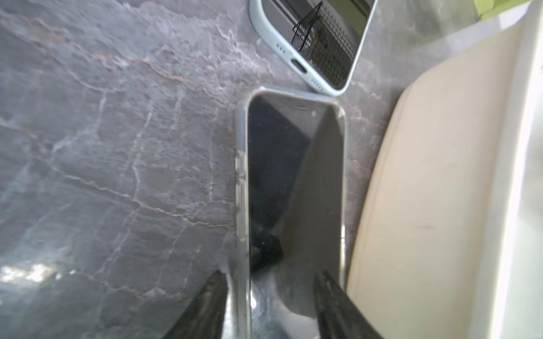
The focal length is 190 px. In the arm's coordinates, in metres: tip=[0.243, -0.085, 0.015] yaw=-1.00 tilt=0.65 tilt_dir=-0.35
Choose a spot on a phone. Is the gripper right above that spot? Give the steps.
Phone: at (291, 139)
Going straight down, the gripper lands at: (264, 272)
Gap right in the image ≈ 0.018 m
Gap up in the image ≈ 0.066 m
Image right, in the arm's axes = (cos(yaw), sin(yaw)) = (cos(-1.00), sin(-1.00)) = (0.540, -0.841)
Image up, in the arm's axes = (-sin(yaw), cos(yaw)) = (0.841, 0.540)
Move = gap right * image right + gap up * image up = 0.018 * (0.540, -0.841) + 0.066 * (0.841, 0.540) = (0.065, 0.021) m
Goal = tip + move = (0.243, -0.085) + (0.065, 0.021) = (0.308, -0.064) m
Distance to move = sqrt(0.065^2 + 0.021^2) = 0.068 m
Lined up (within 0.02 m)? 0.068 >= 0.02, so no
